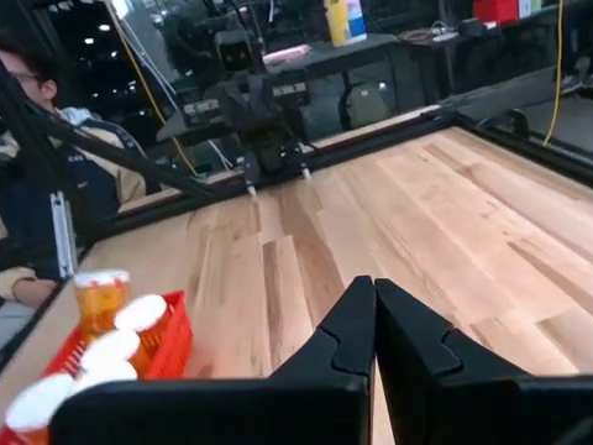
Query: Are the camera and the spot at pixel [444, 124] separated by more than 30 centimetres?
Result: Yep
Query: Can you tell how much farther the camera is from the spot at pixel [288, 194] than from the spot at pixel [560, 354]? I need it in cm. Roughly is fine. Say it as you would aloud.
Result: Forty-four centimetres
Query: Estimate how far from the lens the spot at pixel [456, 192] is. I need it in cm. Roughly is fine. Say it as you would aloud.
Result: Fifty-four centimetres
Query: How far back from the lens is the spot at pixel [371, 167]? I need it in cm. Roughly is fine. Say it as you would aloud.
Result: Seventy-one centimetres
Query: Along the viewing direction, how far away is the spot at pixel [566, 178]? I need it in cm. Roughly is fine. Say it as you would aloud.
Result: Forty-eight centimetres
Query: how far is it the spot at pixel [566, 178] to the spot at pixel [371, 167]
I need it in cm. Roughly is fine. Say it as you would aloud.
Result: Thirty-two centimetres
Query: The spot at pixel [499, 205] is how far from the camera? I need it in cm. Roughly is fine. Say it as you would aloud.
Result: Forty-seven centimetres
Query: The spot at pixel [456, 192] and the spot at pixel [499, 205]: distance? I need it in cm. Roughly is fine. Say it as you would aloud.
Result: Seven centimetres
